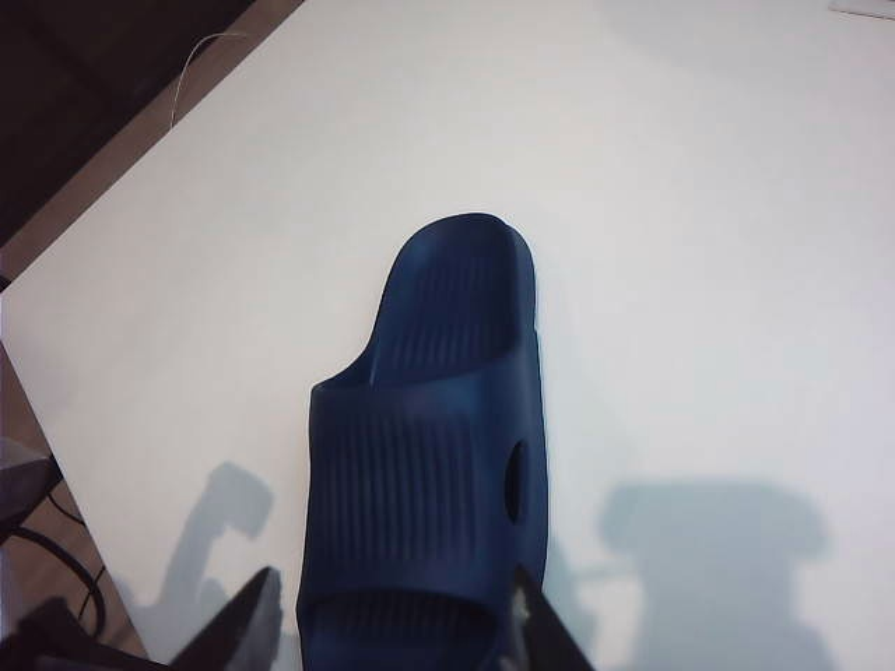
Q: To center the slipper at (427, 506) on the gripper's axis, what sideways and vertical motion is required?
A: 0.2 in left / 4.6 in down
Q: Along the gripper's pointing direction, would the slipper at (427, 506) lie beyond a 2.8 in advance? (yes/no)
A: Yes
